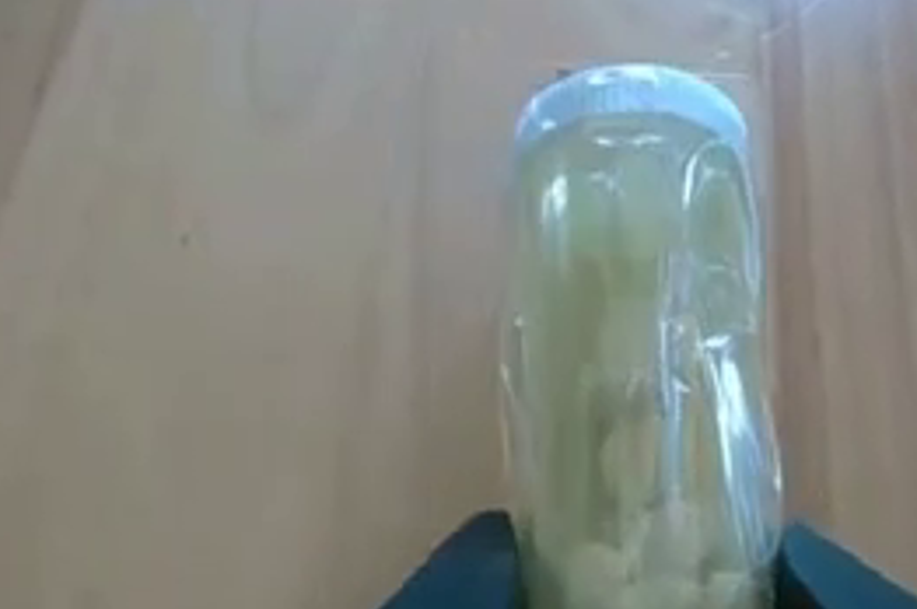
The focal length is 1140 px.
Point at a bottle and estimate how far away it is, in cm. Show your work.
Position in the image: (638, 432)
Edge pixels: (504, 411), (766, 397)
Size in pixels = sqrt((766 - 504)**2 + (411 - 397)**2) = 262 px
Physical size ~ 2.5 cm
Depth = focal length * physical size / size in pixels = 1140 * 2.5 / 262 = 10.9 cm
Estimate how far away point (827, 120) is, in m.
0.149
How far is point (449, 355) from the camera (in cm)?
12.7
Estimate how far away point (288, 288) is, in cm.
13.1
